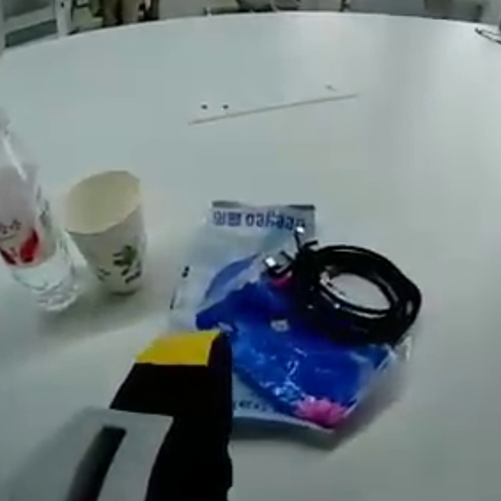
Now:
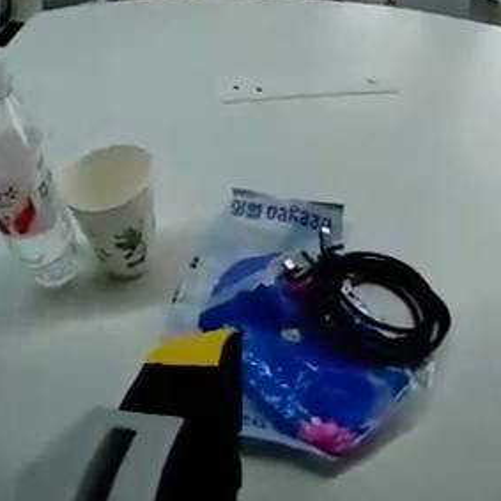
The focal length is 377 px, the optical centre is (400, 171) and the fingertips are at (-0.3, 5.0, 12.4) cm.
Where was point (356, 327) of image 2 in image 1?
[336, 312]
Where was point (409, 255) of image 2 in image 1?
[379, 245]
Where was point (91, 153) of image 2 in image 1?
[82, 180]
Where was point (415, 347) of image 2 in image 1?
[391, 325]
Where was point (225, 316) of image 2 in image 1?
[219, 315]
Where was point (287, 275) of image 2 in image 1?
[270, 272]
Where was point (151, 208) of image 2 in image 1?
[142, 225]
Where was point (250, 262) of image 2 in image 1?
[236, 266]
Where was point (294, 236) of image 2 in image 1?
[273, 238]
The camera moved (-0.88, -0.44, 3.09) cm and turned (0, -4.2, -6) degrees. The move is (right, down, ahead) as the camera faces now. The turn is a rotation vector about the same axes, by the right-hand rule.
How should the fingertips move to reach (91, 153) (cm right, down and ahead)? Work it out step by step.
Same point in image 1: (82, 180)
Lens distortion: too large to triangulate
Estimated depth ~ 20.1 cm
Right of the camera ~ -22.1 cm
Down from the camera ~ -1.3 cm
From the fingertips = (right, down, depth) - fingertips = (-22.1, -1.3, 20.1) - (-0.3, 5.0, 12.4) = (-21.8, -6.3, 7.7) cm
Would the fingertips close on that exact spot? no
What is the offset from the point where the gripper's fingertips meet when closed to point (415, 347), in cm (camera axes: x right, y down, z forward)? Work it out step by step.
Same point in image 1: (391, 325)
Lens distortion: too large to triangulate
Estimated depth ~ 23.6 cm
Right of the camera ~ 1.0 cm
Down from the camera ~ 12.0 cm
From the fingertips = (right, down, depth) - fingertips = (1.0, 12.0, 23.6) - (-0.3, 5.0, 12.4) = (1.3, 7.0, 11.2) cm
Would the fingertips close on that exact spot? no
